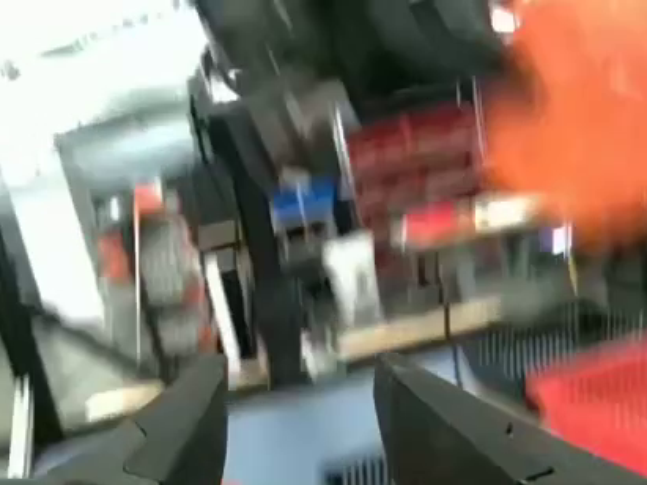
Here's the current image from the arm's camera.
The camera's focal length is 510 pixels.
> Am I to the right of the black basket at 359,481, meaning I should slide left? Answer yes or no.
No.
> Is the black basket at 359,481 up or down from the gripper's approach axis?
For pointing at the black basket at 359,481, the required vertical shift in gripper coordinates is down.
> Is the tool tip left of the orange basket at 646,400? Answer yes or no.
Yes.
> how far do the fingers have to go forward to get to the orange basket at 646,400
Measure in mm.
It's 219 millimetres.
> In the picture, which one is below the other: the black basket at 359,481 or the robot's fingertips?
In the picture, the black basket at 359,481 is below the robot's fingertips.
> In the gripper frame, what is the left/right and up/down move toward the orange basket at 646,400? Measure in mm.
The gripper should go 276 millimetres to the right and 151 millimetres down.
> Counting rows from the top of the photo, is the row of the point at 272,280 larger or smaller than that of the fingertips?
The row number is smaller for the point at 272,280.
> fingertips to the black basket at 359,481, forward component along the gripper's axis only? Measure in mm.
Close to 228 millimetres.
